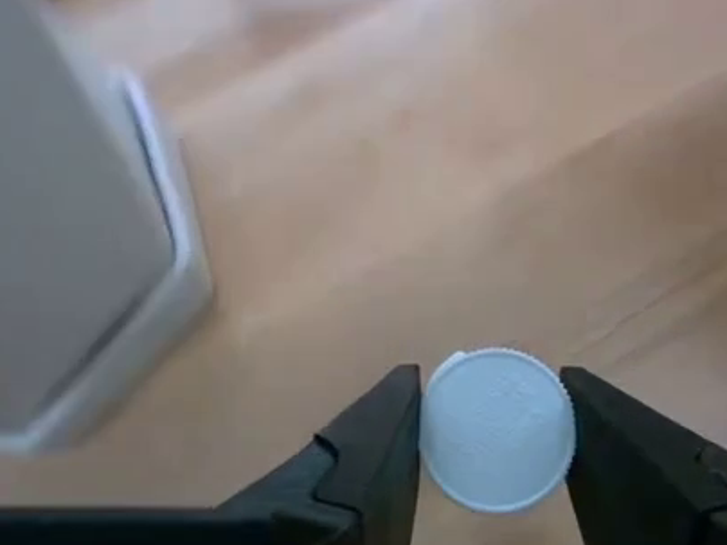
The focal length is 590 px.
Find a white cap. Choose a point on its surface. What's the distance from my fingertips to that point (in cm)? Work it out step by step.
Where the fingertips would meet: pixel (500, 396), depth ≈ 11.0 cm
White cap: pixel (497, 432), depth ≈ 9.4 cm
Forward = object depth - fingertip depth = 9.4 - 11.0 = -1.6 cm
Right of the fingertips ≈ -0.2 cm
Down from the fingertips ≈ 0.3 cm
Total distance = sqrt(forward^2 + right^2 + down^2) = sqrt((-1.6)^2 + (-0.2)^2 + 0.3^2) = 1.6 cm
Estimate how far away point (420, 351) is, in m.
0.182
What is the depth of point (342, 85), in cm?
20.9
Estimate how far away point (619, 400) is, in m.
0.089
